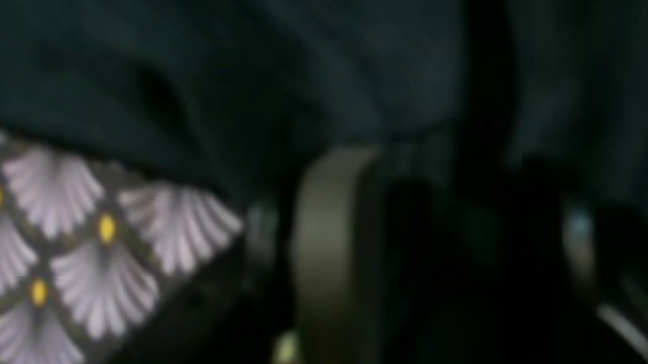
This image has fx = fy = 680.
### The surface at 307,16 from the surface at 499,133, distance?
4.4 cm

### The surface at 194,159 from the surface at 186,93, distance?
1.3 cm

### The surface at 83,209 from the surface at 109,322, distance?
2.7 cm

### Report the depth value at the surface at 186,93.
14.2 cm

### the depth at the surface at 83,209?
16.9 cm

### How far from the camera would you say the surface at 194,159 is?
14.3 cm

